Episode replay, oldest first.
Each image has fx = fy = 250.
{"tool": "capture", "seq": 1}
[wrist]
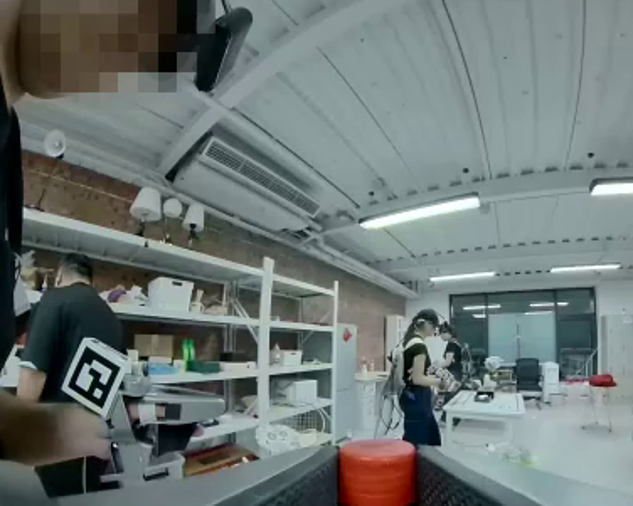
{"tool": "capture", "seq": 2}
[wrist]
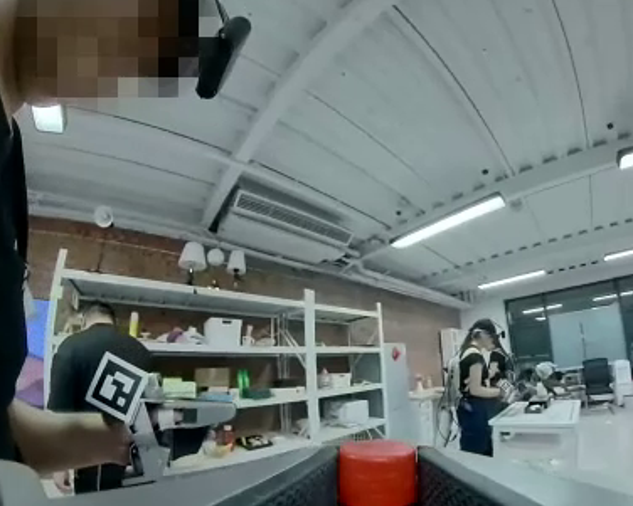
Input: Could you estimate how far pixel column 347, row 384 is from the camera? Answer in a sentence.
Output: The distance between the lens and pixel column 347, row 384 is 2.43 metres.
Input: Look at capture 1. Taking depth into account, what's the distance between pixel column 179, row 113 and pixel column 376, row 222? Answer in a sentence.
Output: A straight line from pixel column 179, row 113 to pixel column 376, row 222 would be 1.94 metres long.
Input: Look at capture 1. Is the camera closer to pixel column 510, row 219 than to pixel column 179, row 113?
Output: No
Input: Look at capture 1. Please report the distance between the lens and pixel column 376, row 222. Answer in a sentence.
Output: Pixel column 376, row 222 lies at roughly 2.56 metres from the camera.
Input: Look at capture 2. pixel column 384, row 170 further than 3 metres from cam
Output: No
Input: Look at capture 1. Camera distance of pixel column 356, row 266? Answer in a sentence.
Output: Along the camera's viewing axis, pixel column 356, row 266 is 3.88 metres out.
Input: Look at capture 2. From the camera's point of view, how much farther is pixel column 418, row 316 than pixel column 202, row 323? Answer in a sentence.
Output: Pixel column 418, row 316 sits deeper in the scene than pixel column 202, row 323, by 1.98 metres.
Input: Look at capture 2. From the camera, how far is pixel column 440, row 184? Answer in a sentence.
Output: Pixel column 440, row 184 has a depth from the camera of 2.27 metres.
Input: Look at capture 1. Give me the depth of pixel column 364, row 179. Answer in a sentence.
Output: Seen from the camera, pixel column 364, row 179 lies at a depth of 2.56 metres.
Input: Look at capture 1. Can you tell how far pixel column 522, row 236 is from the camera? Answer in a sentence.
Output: The camera's distance to pixel column 522, row 236 comes out to 3.02 metres.
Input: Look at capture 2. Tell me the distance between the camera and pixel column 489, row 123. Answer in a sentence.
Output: The picture puts pixel column 489, row 123 at a depth of 1.58 metres.
